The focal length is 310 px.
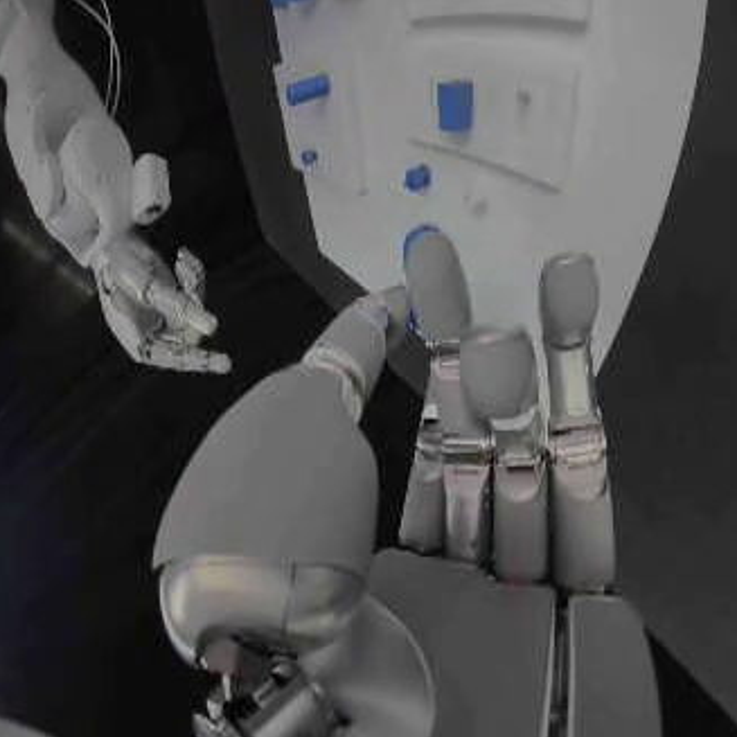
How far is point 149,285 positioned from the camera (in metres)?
0.22

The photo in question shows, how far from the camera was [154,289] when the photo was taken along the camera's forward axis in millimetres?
225

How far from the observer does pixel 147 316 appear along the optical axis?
0.857ft

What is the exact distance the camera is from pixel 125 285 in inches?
8.73

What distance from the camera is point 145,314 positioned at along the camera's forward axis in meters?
0.26

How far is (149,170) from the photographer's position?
22.9cm

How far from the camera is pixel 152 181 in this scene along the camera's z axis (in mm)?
230
